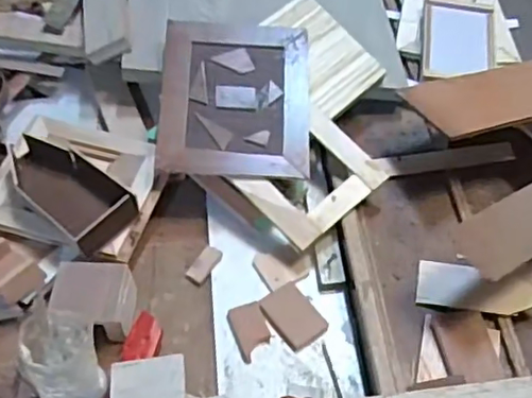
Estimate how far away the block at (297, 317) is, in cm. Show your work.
Edges: (272, 291), (314, 342)
Physical span ~ 6.7 cm
Span in pixels = sqrt((314 - 272)**2 + (342 - 291)**2) = 66 px
Focal length ~ 620 px
Distance from the camera = focal length * physical span / span in pixels = 620 * 6.7 / 66 = 62.9 cm
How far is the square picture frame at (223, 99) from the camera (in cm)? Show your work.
Edges: (236, 25), (236, 178)
Physical span ~ 17.4 cm
Span in pixels = 178 - 25 = 153 px
Distance from the camera = focal length * physical span / span in pixels = 620 * 17.4 / 153 = 70.5 cm
